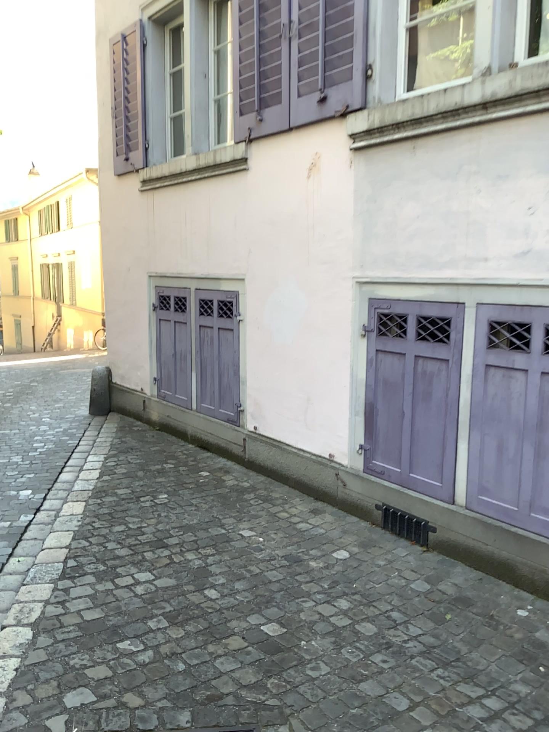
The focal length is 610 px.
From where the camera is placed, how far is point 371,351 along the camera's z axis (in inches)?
153

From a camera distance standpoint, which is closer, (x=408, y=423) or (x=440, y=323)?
(x=440, y=323)

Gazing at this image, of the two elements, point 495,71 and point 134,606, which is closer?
point 134,606

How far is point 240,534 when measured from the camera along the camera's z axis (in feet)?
12.0

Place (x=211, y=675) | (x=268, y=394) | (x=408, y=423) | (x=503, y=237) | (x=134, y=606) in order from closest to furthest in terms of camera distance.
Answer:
(x=211, y=675)
(x=134, y=606)
(x=503, y=237)
(x=408, y=423)
(x=268, y=394)

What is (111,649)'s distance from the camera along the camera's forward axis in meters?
2.38

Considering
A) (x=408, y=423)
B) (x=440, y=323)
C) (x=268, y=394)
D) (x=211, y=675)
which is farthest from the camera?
(x=268, y=394)

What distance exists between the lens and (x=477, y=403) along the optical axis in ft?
10.9

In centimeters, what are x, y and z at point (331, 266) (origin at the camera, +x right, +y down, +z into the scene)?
(37, -65, 406)

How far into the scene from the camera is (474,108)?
3111 millimetres

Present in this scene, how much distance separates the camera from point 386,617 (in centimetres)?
281

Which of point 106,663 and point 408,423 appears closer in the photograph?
point 106,663

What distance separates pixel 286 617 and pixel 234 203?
10.8 ft

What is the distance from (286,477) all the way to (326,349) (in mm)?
1080

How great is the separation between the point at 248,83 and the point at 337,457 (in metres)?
2.86

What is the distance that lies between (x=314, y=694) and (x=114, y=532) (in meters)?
1.71

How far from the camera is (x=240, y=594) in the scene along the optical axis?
292 cm

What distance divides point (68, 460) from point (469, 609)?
11.0 feet

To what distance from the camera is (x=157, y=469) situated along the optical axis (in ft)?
15.8

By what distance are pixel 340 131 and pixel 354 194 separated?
435 mm

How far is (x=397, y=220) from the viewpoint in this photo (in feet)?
11.8

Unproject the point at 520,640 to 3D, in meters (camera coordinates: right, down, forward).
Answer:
(1.09, 1.23, 2.70)

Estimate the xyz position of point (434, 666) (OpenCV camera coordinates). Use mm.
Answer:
(647, 1230, 2471)
